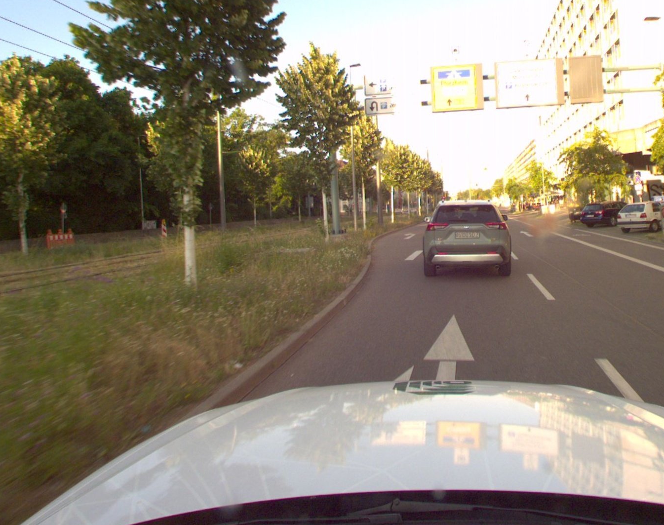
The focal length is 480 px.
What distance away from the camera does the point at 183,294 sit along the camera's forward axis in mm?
7518

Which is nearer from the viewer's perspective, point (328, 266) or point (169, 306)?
point (169, 306)

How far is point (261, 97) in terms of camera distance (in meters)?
8.38

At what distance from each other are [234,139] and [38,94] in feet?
131

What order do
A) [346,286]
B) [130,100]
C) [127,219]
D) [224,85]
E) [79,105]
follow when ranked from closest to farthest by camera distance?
[224,85] → [346,286] → [79,105] → [130,100] → [127,219]

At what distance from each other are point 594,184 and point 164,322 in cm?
3040

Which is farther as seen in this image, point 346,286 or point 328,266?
point 328,266

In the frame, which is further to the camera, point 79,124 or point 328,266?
point 79,124

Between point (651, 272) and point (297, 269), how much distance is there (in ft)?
24.5

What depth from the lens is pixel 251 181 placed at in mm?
39631

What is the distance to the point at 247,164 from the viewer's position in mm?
39653

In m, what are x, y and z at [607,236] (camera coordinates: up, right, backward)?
(1.00, 12.23, -19.42)

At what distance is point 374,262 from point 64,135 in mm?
15394

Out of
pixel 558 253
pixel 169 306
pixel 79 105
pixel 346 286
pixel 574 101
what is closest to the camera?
pixel 169 306

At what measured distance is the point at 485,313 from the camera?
6.64m

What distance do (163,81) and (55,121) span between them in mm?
15524

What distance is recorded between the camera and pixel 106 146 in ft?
120

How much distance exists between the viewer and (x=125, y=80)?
8.09m

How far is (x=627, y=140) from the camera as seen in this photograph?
32030 millimetres

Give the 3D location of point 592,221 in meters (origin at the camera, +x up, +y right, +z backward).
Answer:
(2.22, 15.26, -25.68)

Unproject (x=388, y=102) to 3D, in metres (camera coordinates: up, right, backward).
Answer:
(6.66, 2.42, -19.59)

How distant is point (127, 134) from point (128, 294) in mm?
39681

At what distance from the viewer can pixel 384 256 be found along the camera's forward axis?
50.7ft
